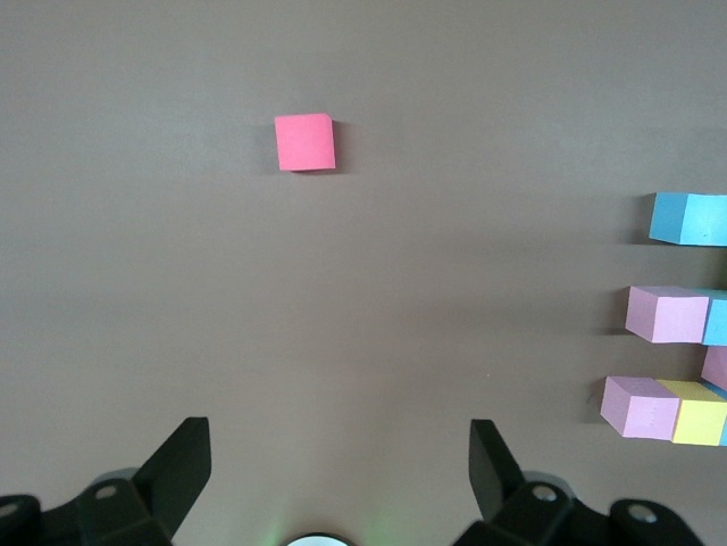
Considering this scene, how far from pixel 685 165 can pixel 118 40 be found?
0.73 meters

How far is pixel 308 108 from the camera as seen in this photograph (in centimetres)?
54.9

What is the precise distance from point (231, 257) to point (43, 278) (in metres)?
0.27

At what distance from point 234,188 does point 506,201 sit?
35.2 cm

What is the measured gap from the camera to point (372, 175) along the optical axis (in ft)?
1.85

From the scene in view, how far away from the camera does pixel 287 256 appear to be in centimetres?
58.9

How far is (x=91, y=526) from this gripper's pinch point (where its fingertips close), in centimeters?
8.7

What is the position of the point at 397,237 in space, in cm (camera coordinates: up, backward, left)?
(5.3, -58.1, -3.9)

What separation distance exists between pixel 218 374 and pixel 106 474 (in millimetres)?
215

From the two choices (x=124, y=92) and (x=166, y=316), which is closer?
(x=124, y=92)

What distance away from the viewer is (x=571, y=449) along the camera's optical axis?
643 mm

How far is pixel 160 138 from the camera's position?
560 mm

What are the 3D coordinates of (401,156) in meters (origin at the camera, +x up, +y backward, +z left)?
(0.154, -0.559, -0.044)

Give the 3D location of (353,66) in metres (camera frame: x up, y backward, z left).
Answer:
(0.259, -0.537, 0.016)

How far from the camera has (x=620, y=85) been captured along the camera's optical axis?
0.54 metres

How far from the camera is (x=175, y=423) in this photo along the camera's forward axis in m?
0.65

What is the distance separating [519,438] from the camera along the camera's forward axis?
641mm

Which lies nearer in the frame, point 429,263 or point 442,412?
point 429,263

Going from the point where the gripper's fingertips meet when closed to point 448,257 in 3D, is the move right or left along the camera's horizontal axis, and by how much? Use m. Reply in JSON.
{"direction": "right", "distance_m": 0.118}

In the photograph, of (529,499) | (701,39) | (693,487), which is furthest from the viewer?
(693,487)

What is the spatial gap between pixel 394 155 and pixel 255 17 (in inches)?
9.25

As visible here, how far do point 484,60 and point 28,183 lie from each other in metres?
0.61

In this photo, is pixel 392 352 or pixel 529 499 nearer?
pixel 529 499

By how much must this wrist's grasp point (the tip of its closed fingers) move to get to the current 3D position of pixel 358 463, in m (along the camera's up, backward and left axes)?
(-0.214, -0.490, 0.003)

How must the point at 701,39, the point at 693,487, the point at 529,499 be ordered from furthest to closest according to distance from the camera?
the point at 693,487 → the point at 701,39 → the point at 529,499

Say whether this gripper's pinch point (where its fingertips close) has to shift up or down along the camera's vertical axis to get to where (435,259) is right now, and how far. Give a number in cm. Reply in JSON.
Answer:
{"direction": "up", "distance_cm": 8.6}

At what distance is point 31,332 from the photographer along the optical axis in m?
0.62
